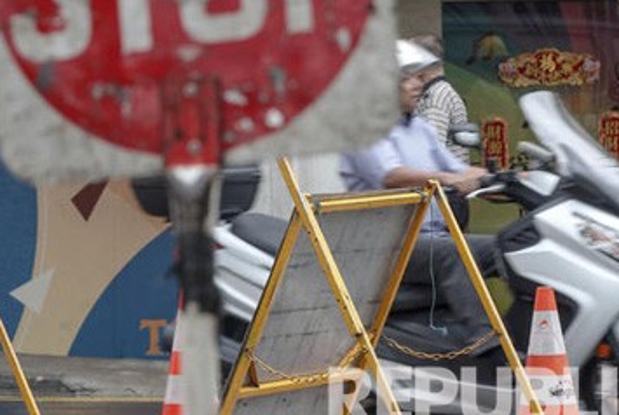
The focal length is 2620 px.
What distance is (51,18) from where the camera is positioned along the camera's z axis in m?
3.82

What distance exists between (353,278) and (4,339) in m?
1.88

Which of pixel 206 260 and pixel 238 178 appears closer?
pixel 206 260

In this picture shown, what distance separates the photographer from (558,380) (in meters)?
10.9

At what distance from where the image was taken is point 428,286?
12.3 metres

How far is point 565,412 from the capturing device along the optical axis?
10.9 metres

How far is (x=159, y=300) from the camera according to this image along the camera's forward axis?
59.3ft

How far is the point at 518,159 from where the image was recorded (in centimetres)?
1748

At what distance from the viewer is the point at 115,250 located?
1822 cm

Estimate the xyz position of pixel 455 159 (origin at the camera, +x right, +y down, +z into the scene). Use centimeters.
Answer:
(70, -23, 1266)

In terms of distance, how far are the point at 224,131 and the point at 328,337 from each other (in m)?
6.12

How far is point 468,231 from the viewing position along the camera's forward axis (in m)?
17.0

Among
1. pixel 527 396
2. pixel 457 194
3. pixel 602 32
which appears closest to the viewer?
pixel 527 396

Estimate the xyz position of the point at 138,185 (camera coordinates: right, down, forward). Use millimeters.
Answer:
(-1165, -148, 17858)

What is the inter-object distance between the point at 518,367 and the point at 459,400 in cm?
229

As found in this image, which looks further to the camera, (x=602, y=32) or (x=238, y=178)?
(x=602, y=32)

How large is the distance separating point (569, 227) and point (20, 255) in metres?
7.09

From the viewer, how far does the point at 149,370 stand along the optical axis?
17061 millimetres

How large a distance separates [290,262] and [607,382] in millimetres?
2912

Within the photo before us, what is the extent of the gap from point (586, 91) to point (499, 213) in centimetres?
100

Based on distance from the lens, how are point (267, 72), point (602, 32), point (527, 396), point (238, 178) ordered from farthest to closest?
point (602, 32) → point (238, 178) → point (527, 396) → point (267, 72)

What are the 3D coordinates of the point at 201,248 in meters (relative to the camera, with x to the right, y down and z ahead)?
(-0.16, 0.06, 3.83)

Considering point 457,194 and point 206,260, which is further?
point 457,194
